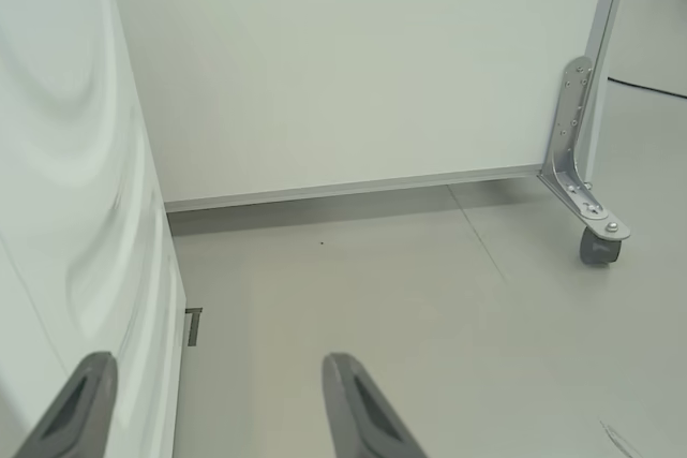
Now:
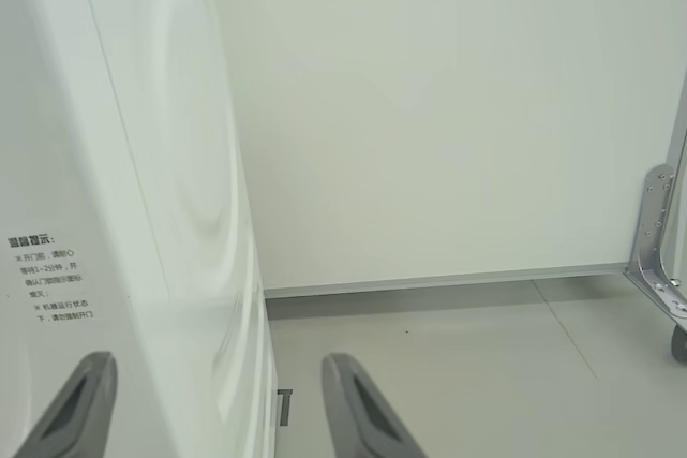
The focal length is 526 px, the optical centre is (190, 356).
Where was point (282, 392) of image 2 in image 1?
[191, 310]
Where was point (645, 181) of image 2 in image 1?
[563, 75]
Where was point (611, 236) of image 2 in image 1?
[526, 137]
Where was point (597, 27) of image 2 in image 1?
out of view
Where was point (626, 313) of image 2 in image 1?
[538, 217]
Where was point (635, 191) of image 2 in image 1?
[552, 85]
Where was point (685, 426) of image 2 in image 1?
[589, 329]
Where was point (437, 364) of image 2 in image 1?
[351, 276]
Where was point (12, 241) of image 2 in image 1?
out of view
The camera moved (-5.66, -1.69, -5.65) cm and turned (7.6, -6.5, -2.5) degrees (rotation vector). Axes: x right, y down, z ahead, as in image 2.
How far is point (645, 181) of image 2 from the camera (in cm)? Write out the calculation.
Match in image 1: (563, 75)
Lens distortion: too large to triangulate
Depth by eye ~ 77.2 cm
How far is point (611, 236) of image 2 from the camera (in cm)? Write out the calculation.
Match in image 1: (526, 137)
Lens distortion: too large to triangulate
Depth by eye ~ 82.1 cm
